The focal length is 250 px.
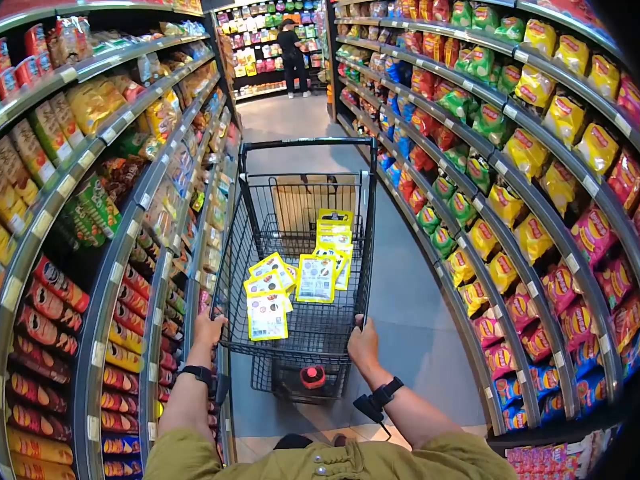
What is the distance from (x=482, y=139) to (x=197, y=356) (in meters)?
1.37

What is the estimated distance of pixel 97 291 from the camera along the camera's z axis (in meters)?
0.46

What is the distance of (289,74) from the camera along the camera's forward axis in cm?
420.3

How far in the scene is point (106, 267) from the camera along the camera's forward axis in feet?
1.71

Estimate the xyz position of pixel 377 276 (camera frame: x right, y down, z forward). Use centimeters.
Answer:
(42.9, 26.7, 177.2)

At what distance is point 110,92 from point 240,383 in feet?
5.21

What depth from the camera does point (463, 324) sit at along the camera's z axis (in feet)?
4.00

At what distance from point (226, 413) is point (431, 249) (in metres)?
1.60

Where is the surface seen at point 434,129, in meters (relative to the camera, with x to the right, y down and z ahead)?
(0.782, -0.726, 1.405)

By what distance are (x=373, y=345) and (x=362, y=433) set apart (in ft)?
3.17

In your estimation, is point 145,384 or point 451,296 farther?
point 451,296

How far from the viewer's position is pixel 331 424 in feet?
3.47

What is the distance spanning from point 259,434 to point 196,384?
1.16 meters

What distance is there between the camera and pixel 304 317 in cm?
117.7

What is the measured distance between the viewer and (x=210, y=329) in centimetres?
49.5

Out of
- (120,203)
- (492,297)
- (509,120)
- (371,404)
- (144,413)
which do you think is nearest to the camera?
(371,404)

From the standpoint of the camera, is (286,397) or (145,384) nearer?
(145,384)

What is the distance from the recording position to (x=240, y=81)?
4.58m

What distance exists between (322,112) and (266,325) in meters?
3.78

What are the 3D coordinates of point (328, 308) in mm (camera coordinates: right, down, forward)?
(48, 355, 1241)

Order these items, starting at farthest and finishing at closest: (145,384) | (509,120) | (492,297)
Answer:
(492,297), (509,120), (145,384)

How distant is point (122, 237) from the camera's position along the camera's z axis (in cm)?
61.2

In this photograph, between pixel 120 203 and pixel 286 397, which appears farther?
pixel 286 397
